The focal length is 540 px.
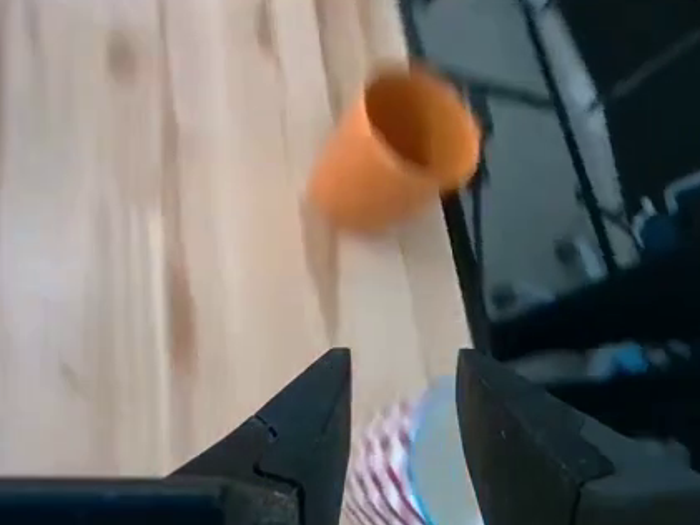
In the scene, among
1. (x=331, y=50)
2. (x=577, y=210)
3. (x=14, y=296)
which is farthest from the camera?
(x=577, y=210)

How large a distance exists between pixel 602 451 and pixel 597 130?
231.5 cm

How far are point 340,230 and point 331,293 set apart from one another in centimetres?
5.1

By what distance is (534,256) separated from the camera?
182.0cm

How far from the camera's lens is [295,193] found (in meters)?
0.39

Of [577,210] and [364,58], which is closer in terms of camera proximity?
[364,58]

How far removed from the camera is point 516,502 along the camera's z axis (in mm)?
75

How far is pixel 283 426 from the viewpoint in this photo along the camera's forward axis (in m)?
0.07

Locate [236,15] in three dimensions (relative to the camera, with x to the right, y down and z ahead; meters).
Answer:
(-0.089, -0.194, 0.430)

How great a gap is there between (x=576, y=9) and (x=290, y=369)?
2.63m

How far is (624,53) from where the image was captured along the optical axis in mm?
2117

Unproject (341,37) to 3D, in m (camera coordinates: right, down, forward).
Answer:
(-0.007, -0.198, 0.480)

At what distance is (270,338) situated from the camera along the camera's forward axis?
339 mm

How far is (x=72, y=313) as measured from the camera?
291 millimetres

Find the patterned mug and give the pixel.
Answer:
(399, 472)

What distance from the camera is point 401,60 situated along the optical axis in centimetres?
50.5

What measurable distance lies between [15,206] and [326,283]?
18.9 centimetres

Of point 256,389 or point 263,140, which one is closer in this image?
point 256,389
